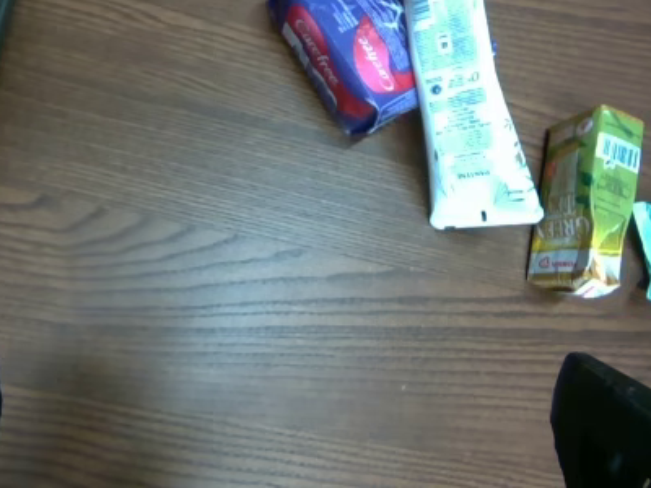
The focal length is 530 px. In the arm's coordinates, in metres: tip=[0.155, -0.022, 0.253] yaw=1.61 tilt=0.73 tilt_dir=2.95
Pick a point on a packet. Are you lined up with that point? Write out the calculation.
Packet: at (593, 161)
Spot straight below the gripper: (184, 345)
Error right in the picture: about 0.279 m
Error up in the picture: about 0.128 m
Picture right, in the arm's axes = (cos(yaw), sin(yaw)) = (cos(1.61), sin(1.61)) = (-0.039, 0.999)
Picture up, in the arm's axes = (-sin(yaw), cos(yaw)) = (-0.999, -0.039)
Move = error right * picture right + error up * picture up = 0.279 * (-0.039, 0.999) + 0.128 * (-0.999, -0.039) = (-0.139, 0.274) m
Target = tip + move = (0.155, -0.022) + (-0.139, 0.274) = (0.016, 0.252) m
Distance to move = sqrt((-0.139)^2 + 0.274^2) = 0.307 m
Lined up (within 0.02 m)? 0.307 >= 0.02, so no
